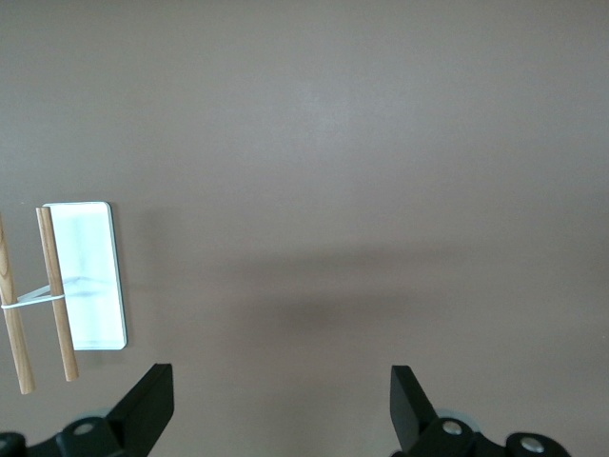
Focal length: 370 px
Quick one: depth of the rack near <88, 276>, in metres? 0.580 m
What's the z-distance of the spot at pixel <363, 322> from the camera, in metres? 0.567 m
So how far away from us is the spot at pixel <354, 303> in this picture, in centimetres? 56.3 cm
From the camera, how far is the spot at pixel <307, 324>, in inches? 22.6 in
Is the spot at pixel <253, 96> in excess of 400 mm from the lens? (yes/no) Yes
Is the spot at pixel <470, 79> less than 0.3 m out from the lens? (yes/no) No
